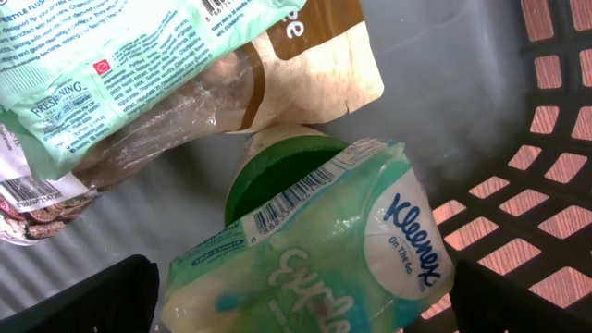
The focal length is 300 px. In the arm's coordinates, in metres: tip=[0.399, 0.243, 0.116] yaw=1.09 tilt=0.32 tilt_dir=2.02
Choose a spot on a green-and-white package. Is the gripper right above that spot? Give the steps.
Green-and-white package: at (329, 263)
Spot straight below the gripper: (294, 273)
Gap right in the picture ~ 0.006 m
Gap up in the picture ~ 0.014 m
Picture right, in the arm's axes = (cos(yaw), sin(yaw)) = (cos(1.09), sin(1.09)) = (0.462, 0.887)
Picture up, in the arm's axes = (-sin(yaw), cos(yaw)) = (-0.887, 0.462)
Move = gap right * picture right + gap up * picture up = 0.006 * (0.462, 0.887) + 0.014 * (-0.887, 0.462) = (-0.010, 0.012) m
Target = tip + move = (0.399, 0.243) + (-0.010, 0.012) = (0.389, 0.255) m
Length of the move = sqrt((-0.010)**2 + 0.012**2) = 0.016 m
Lined up (within 0.02 m)? 0.016 < 0.02, so yes
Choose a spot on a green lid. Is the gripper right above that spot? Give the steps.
Green lid: at (292, 157)
Spot straight below the gripper: (294, 273)
Gap right in the picture ~ 0.002 m
Gap up in the picture ~ 0.036 m
Picture right, in the arm's axes = (cos(yaw), sin(yaw)) = (cos(1.09), sin(1.09)) = (0.462, 0.887)
Picture up, in the arm's axes = (-sin(yaw), cos(yaw)) = (-0.887, 0.462)
Move = gap right * picture right + gap up * picture up = 0.002 * (0.462, 0.887) + 0.036 * (-0.887, 0.462) = (-0.031, 0.018) m
Target = tip + move = (0.399, 0.243) + (-0.031, 0.018) = (0.368, 0.261) m
Length of the move = sqrt((-0.031)**2 + 0.018**2) = 0.036 m
Lined up (within 0.02 m)? 0.036 >= 0.02, so no
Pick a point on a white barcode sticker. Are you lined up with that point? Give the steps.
White barcode sticker: at (31, 194)
Spot straight below the gripper: (294, 273)
Gap right in the picture ~ -0.109 m
Gap up in the picture ~ 0.012 m
Picture right, in the arm's axes = (cos(yaw), sin(yaw)) = (cos(1.09), sin(1.09)) = (0.462, 0.887)
Picture up, in the arm's axes = (-sin(yaw), cos(yaw)) = (-0.887, 0.462)
Move = gap right * picture right + gap up * picture up = -0.109 * (0.462, 0.887) + 0.012 * (-0.887, 0.462) = (-0.061, -0.091) m
Target = tip + move = (0.399, 0.243) + (-0.061, -0.091) = (0.338, 0.152) m
Length of the move = sqrt((-0.061)**2 + (-0.091)**2) = 0.110 m
Lined up (within 0.02 m)? 0.110 >= 0.02, so no
